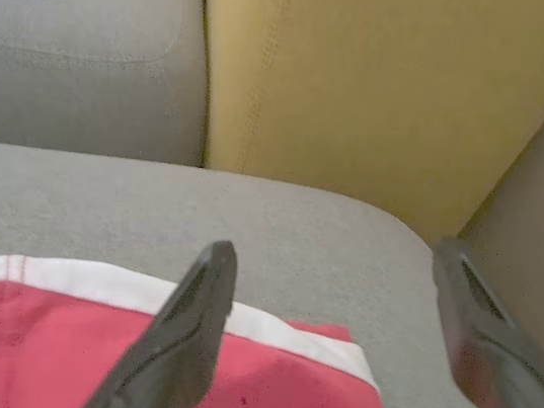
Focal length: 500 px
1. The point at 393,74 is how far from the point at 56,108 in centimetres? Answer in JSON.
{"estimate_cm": 29.1}
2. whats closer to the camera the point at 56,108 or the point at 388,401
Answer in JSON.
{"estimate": "point at 388,401"}
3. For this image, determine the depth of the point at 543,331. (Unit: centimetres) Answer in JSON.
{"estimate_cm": 47.2}
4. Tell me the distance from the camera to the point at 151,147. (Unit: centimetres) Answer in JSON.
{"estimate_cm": 50.2}
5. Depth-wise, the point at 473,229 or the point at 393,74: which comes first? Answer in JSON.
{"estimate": "point at 393,74"}
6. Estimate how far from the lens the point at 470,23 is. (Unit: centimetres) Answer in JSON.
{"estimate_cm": 37.7}
